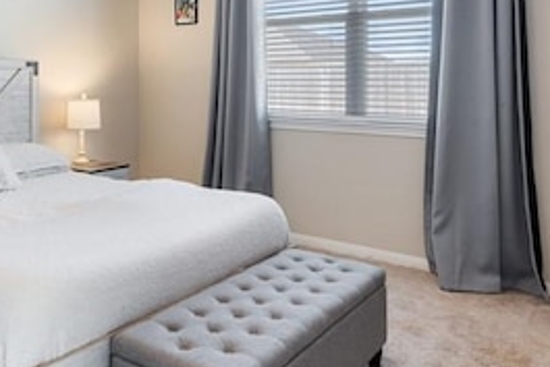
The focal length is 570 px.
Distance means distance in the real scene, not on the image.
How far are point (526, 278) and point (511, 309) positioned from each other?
12.3 inches

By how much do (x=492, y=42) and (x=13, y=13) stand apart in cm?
313

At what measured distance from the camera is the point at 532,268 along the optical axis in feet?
12.1

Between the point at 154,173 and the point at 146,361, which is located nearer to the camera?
the point at 146,361

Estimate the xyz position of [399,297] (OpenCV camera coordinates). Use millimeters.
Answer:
(661, 623, 3565)

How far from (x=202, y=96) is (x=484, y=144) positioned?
2145 millimetres

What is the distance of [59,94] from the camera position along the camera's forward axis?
4.21 meters

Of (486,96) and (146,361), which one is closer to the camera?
(146,361)

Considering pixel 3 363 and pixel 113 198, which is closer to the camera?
pixel 3 363

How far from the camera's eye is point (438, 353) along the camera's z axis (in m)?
2.89

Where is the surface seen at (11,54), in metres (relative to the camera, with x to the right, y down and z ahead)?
(-1.90, -0.92, 3.76)

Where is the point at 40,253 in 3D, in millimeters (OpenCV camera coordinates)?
(-771, 233, 1793)

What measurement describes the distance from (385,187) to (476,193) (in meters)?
0.62

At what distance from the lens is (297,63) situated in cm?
435

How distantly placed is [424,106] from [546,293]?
4.12 ft

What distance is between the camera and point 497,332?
10.4 feet

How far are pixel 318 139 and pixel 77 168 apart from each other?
1.77 m

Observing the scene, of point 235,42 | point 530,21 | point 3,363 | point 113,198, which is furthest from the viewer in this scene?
point 235,42

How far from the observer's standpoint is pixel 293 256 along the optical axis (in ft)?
8.51

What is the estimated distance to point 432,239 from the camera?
385 centimetres

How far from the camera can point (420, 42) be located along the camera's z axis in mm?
3930

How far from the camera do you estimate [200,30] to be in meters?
4.62

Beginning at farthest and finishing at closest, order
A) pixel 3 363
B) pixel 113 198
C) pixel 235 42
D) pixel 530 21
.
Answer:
pixel 235 42 → pixel 530 21 → pixel 113 198 → pixel 3 363
